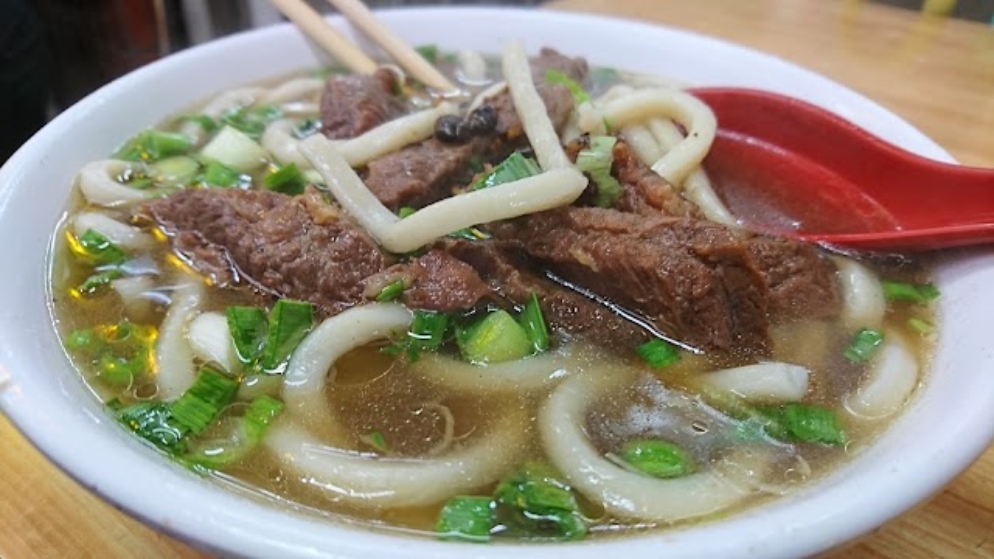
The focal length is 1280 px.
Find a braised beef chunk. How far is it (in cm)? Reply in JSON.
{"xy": [682, 272], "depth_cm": 24.9}
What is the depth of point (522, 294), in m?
0.258
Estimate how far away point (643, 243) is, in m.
0.254
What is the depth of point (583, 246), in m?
0.260
